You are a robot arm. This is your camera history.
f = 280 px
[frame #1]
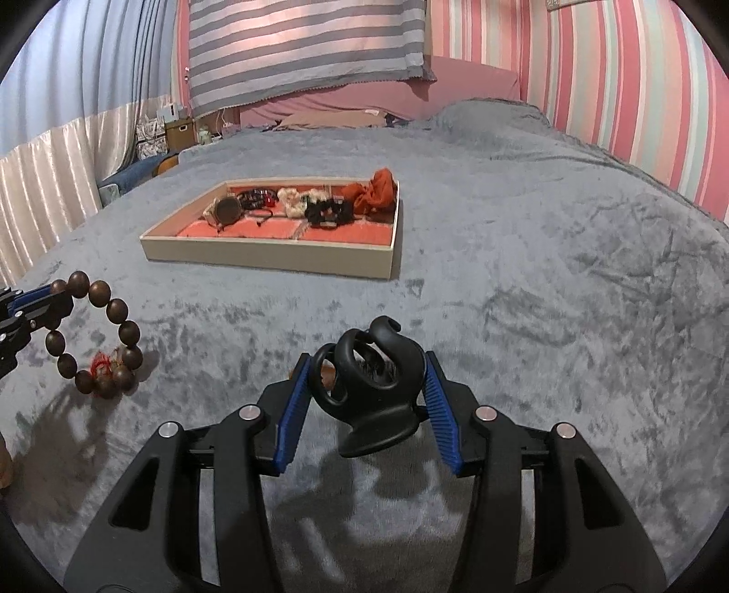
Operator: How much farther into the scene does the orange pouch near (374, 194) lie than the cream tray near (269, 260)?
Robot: 10.0 cm, approximately.
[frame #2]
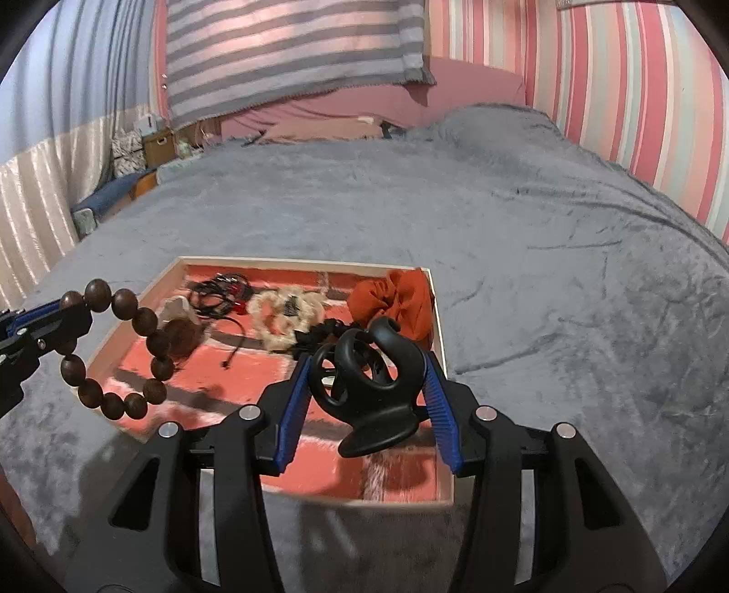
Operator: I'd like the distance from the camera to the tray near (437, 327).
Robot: The depth is 23.7 cm.
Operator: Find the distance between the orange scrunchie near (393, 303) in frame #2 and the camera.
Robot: About 25.4 cm from the camera.
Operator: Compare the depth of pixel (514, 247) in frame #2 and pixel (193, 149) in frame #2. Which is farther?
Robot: Farther: pixel (193, 149) in frame #2
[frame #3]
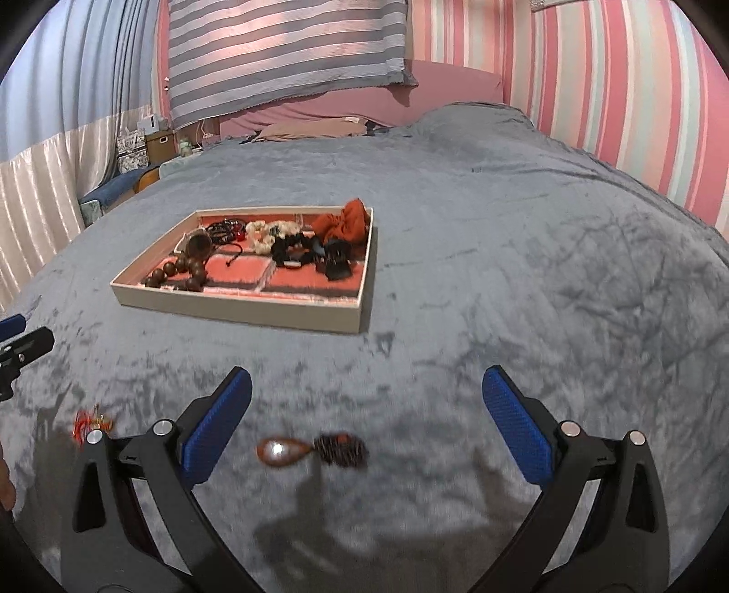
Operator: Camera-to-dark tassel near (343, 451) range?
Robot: Roughly 15.6 cm.
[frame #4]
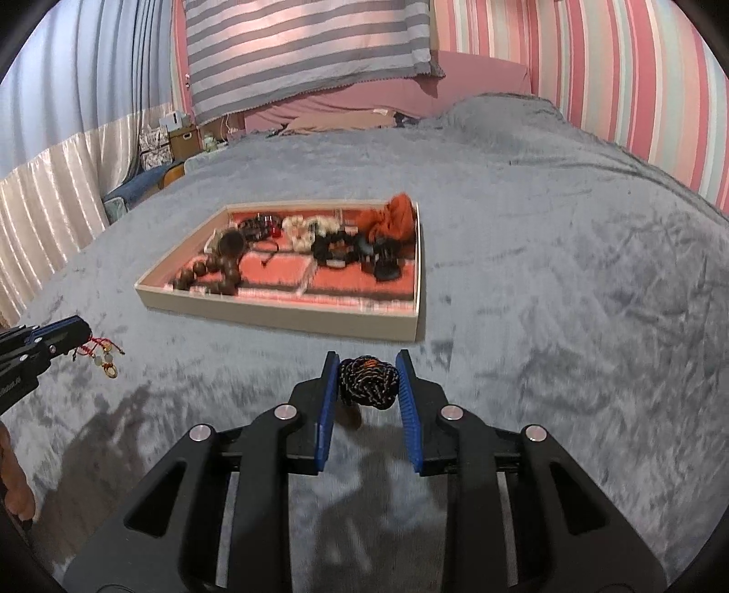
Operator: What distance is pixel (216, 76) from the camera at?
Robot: It's 134.8 cm away.
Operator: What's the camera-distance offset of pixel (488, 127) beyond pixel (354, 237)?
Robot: Around 54.1 cm, I think.
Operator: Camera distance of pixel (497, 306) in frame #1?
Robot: About 23.3 cm from the camera.
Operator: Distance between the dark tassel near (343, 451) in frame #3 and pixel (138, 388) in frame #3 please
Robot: My estimate is 19.5 cm.
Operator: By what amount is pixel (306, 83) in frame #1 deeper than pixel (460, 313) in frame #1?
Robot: Pixel (306, 83) in frame #1 is farther by 123.5 cm.
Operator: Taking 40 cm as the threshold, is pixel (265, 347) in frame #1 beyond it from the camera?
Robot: no
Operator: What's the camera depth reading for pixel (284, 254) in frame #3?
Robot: That's 34.8 cm.
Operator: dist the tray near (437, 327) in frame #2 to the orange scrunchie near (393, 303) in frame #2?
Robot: roughly 4.5 cm
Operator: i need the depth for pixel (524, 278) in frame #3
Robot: About 30.8 cm.
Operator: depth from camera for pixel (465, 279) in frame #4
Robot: Roughly 29.5 cm from the viewpoint.
